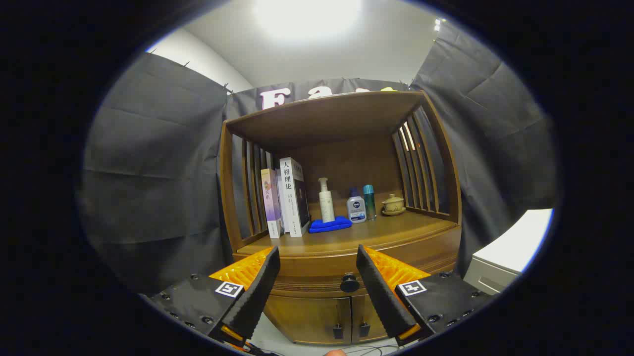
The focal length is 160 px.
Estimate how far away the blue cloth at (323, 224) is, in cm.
50.3
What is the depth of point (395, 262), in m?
0.102
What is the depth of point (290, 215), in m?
0.456
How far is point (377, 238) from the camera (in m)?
0.350
